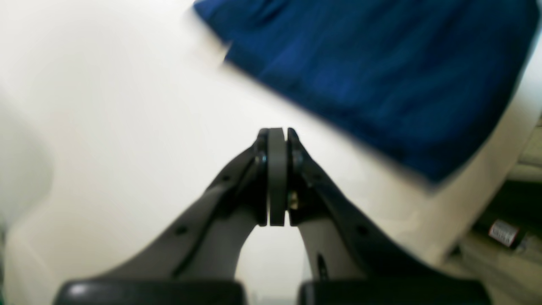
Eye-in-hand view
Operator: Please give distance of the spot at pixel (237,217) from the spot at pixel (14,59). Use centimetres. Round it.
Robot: approx. 39 centimetres
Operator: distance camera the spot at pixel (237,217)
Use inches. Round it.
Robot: approx. 3 inches
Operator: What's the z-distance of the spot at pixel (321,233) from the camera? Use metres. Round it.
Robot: approx. 0.08 metres
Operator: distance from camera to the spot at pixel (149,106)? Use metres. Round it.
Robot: approx. 0.23 metres
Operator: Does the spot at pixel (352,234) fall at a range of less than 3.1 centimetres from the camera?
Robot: no
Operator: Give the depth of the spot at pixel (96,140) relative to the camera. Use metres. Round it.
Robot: approx. 0.24 metres
